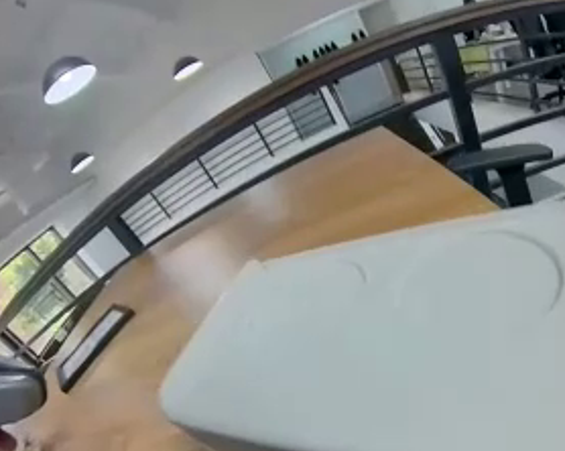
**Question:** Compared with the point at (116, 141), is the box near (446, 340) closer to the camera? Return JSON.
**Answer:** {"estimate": true}

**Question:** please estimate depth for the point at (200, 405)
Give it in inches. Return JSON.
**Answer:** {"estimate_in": 6.0}

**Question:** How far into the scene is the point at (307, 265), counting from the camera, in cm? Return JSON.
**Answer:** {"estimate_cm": 21.1}

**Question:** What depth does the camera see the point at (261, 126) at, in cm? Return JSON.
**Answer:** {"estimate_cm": 664.4}

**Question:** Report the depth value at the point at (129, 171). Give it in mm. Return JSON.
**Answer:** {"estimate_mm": 7014}

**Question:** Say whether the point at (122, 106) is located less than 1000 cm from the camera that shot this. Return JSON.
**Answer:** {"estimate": true}

